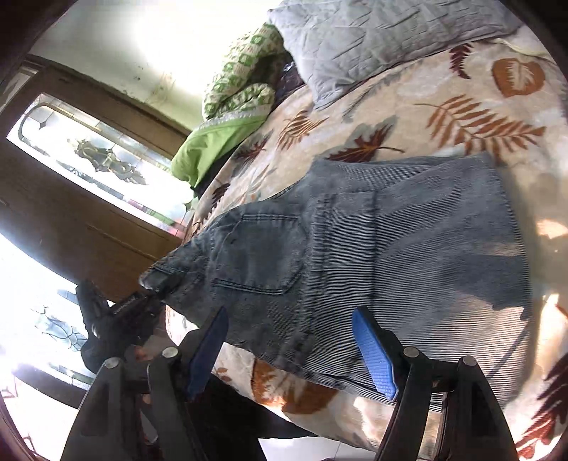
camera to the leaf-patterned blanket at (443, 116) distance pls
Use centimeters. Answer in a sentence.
The leaf-patterned blanket at (443, 116) sits 17 centimeters from the camera.
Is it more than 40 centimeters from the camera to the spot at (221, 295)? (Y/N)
N
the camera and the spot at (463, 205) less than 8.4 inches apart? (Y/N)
Y
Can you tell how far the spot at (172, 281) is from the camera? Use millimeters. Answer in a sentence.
The spot at (172, 281) sits 242 millimeters from the camera.
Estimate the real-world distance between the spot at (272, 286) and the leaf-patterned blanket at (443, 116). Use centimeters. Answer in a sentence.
Going straight from the spot at (272, 286) to the leaf-patterned blanket at (443, 116) covers 29 centimeters.
